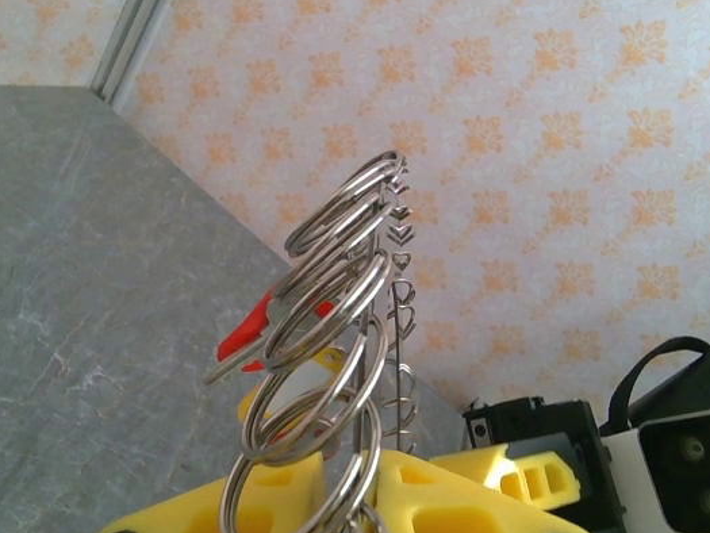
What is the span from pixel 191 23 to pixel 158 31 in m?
0.057

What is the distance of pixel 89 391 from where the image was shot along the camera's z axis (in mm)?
397

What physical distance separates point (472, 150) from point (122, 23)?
52.4 cm

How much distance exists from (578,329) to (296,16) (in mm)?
559

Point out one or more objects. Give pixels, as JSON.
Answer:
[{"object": "red tag", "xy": [246, 336]}, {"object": "split rings", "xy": [314, 315]}]

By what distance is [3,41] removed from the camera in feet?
2.005

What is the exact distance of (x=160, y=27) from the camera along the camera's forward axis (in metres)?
0.765

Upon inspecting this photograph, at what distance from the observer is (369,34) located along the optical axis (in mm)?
688

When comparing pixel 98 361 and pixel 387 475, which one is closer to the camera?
pixel 387 475

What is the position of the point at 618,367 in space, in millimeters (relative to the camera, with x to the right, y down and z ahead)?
(352, 135, 717)

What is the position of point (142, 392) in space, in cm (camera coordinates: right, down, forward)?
(-17.4, 10.4, 42.6)

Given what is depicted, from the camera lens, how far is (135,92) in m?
0.807

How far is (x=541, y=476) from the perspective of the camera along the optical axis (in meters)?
0.203

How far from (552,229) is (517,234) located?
43mm

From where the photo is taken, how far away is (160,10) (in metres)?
0.750

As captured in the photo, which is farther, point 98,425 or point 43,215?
point 43,215

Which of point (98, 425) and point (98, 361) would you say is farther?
point (98, 361)

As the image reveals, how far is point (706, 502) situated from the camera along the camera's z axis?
0.636ft
